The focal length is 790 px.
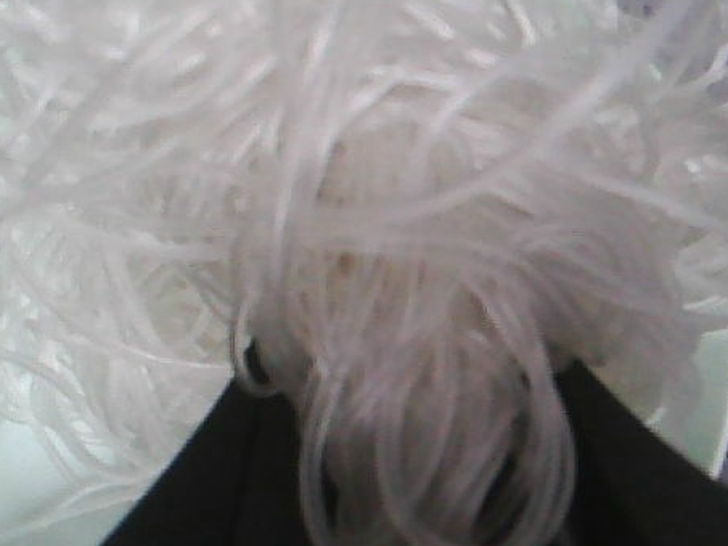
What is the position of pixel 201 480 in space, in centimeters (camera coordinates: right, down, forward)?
(-1.6, 2.1, 8.4)

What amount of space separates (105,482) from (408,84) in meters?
0.104

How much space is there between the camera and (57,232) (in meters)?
0.154

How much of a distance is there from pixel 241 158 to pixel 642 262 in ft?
0.205

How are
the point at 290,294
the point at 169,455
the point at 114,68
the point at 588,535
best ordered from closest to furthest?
the point at 588,535 < the point at 290,294 < the point at 114,68 < the point at 169,455

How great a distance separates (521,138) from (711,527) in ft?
0.209

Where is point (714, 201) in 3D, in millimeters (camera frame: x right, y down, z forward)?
(78, -16, 173)

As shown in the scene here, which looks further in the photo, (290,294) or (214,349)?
(214,349)

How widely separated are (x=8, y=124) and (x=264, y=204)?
0.250ft

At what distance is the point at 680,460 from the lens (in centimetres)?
8.2

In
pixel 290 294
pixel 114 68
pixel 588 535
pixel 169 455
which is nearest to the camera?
pixel 588 535

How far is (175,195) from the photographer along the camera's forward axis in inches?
5.02

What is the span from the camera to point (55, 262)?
157 mm

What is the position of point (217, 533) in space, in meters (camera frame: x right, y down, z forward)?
(-0.013, 0.024, 0.075)

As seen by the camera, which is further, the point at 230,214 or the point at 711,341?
the point at 711,341

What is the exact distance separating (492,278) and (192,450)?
0.043 m

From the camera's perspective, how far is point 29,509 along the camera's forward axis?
16.8 cm

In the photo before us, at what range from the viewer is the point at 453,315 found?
102mm

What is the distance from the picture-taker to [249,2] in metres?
0.127

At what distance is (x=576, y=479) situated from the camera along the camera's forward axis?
0.288ft

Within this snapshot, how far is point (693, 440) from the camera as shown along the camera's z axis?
0.516 ft
